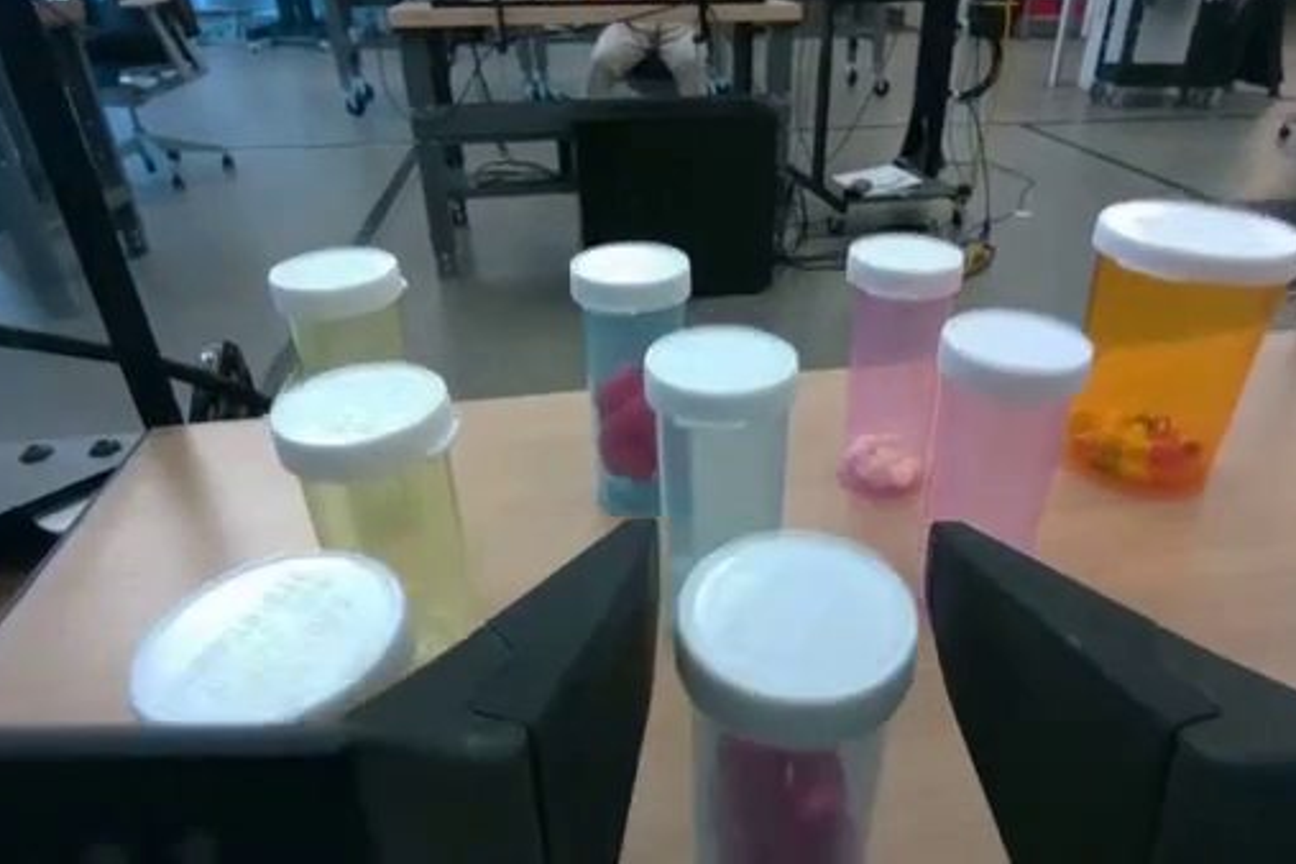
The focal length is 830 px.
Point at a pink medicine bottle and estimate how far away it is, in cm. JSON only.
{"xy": [903, 267], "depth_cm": 18.6}
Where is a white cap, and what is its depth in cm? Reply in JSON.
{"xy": [1192, 241], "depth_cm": 18.8}
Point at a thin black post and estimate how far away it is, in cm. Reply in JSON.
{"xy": [44, 98], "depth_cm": 20.4}
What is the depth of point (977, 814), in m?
0.14
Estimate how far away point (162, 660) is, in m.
0.08
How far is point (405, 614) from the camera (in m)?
0.09
